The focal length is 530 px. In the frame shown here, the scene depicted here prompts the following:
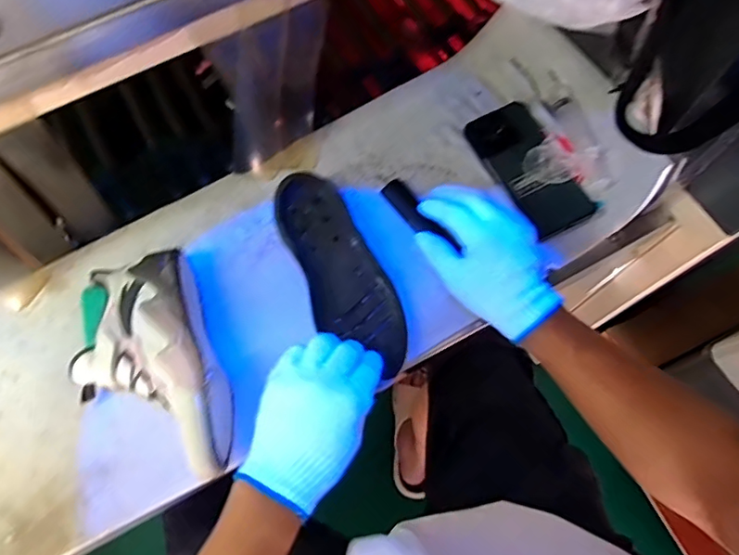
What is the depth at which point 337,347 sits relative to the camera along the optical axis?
0.480m

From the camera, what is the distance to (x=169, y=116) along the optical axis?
2.322ft

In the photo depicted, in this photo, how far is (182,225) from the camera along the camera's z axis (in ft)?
1.996

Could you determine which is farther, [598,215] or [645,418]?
[598,215]

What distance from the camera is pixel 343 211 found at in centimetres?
58.1

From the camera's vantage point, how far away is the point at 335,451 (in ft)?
1.438

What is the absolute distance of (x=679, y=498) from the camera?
470 millimetres

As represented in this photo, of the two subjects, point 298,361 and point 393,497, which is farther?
point 393,497

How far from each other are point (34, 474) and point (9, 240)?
240 millimetres

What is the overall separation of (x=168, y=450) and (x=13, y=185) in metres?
0.298

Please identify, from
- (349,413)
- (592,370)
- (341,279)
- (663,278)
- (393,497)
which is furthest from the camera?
(393,497)

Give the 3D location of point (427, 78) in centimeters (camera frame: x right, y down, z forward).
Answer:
(7.2, -24.8, 66.8)

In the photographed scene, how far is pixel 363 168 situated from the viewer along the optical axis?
25.25 inches

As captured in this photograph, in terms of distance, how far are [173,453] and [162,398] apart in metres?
0.077

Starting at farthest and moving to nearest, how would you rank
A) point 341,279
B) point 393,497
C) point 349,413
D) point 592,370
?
point 393,497 > point 341,279 > point 592,370 > point 349,413

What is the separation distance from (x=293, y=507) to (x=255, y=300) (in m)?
0.236

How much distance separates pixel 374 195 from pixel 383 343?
6.99 inches

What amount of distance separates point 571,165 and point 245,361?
1.367 ft

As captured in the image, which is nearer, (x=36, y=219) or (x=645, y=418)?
(x=645, y=418)

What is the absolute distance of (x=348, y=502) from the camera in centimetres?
112.7

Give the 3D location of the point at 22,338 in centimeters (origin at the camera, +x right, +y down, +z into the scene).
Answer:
(-37.6, 6.6, 56.0)

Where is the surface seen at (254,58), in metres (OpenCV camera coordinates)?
(-0.108, -0.204, 0.494)

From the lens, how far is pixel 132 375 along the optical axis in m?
0.499
